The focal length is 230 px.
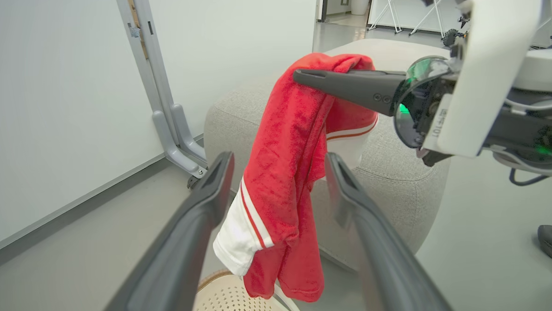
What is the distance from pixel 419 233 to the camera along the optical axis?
1.268 feet

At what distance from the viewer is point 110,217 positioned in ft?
2.248

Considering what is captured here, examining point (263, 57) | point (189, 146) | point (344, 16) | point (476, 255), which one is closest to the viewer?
point (476, 255)

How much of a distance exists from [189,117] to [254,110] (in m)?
0.435

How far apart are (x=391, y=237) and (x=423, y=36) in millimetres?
4141

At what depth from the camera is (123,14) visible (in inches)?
22.33

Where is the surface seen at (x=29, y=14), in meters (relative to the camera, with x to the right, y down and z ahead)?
(-0.519, -0.296, 0.425)

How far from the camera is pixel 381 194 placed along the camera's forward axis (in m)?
0.371

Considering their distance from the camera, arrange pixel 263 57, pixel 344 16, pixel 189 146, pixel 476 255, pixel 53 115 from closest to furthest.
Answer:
pixel 53 115 < pixel 476 255 < pixel 189 146 < pixel 263 57 < pixel 344 16

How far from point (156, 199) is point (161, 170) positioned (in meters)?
0.151

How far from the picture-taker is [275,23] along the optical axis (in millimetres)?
1024

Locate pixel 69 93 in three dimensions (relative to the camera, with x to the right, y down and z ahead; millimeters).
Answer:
(-516, -155, 538)

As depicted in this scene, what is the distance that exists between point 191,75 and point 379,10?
12.584 feet

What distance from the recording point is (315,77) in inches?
6.55

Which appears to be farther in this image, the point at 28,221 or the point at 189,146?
the point at 189,146

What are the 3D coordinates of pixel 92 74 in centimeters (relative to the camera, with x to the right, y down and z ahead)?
(-47.6, -21.1, 56.2)

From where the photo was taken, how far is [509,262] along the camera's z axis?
1.897ft

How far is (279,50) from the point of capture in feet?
3.670

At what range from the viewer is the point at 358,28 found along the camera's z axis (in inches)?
151.03

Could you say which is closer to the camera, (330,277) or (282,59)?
(330,277)

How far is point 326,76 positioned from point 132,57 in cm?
68.0

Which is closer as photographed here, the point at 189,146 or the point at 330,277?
the point at 330,277

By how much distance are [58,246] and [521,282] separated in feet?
4.000
